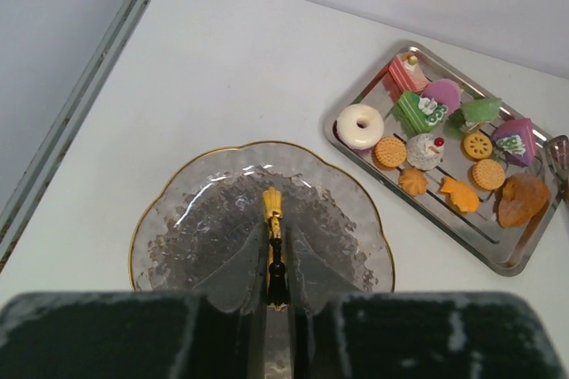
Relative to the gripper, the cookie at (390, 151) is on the right.
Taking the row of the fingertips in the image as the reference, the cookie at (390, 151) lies above it.
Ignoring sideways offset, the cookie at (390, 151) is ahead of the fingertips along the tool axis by 0.283 meters.
